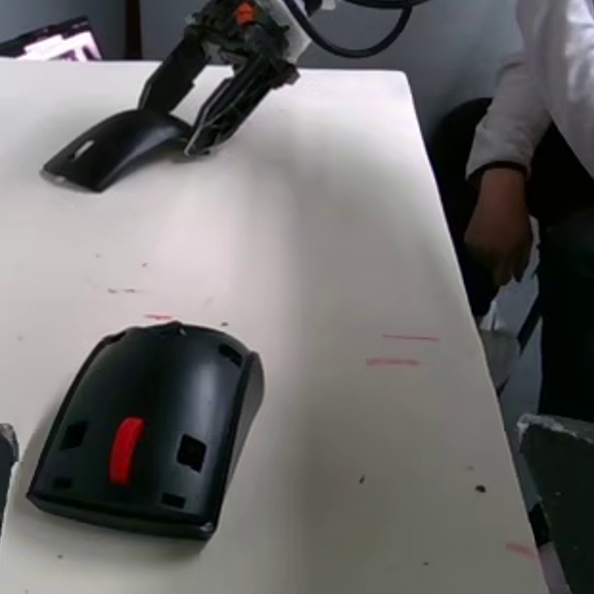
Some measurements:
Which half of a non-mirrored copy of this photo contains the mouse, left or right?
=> left
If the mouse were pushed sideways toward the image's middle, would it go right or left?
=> right
